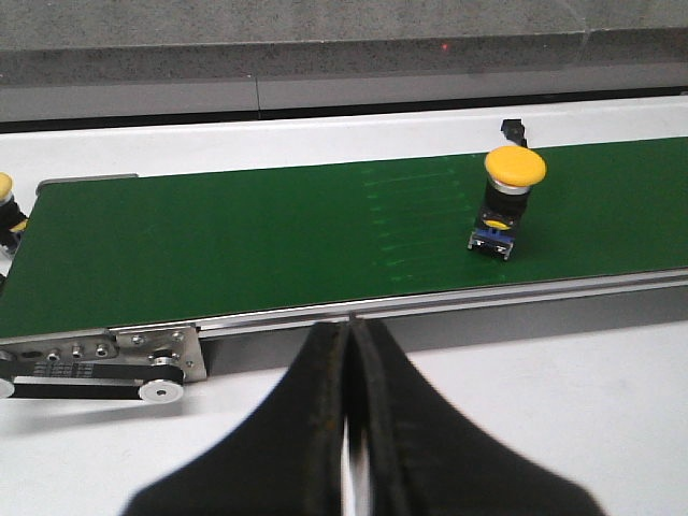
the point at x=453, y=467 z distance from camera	2.5 inches
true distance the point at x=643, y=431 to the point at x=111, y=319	14.4 inches
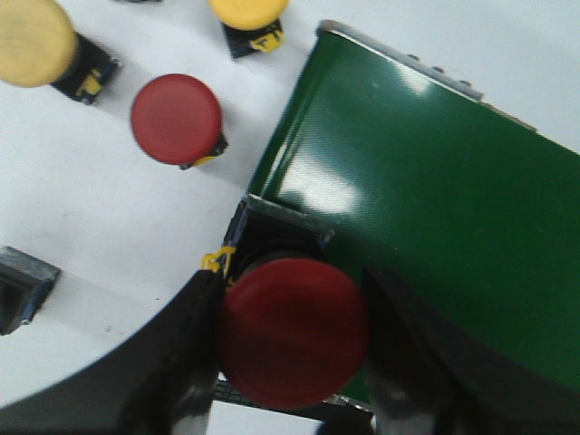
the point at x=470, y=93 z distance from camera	8.0 inches
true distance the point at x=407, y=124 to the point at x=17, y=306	8.3 inches
